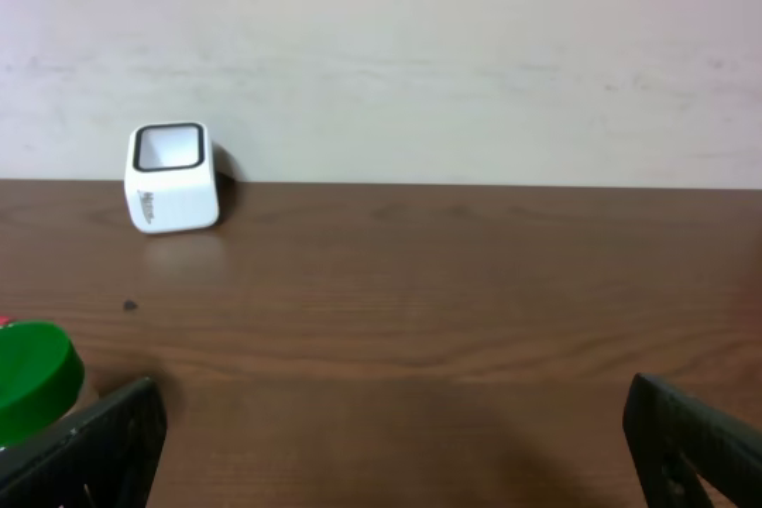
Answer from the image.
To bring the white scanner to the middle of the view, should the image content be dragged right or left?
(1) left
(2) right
2
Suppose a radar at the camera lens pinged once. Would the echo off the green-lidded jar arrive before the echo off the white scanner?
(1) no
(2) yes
2
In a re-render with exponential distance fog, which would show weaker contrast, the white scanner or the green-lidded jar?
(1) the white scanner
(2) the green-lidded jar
1
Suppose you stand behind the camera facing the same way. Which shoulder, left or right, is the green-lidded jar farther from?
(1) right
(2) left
1
